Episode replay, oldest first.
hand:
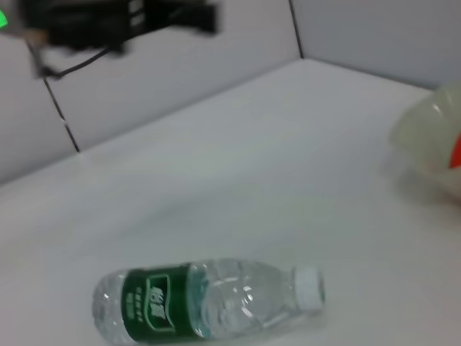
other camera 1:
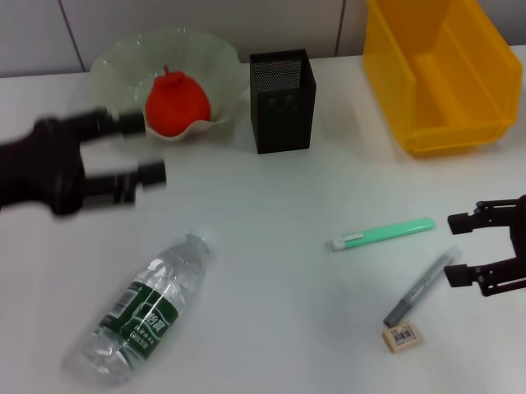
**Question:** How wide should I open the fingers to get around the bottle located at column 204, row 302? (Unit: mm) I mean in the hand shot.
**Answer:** Approx. 60 mm

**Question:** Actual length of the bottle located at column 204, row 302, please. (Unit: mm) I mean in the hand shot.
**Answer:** Approx. 182 mm

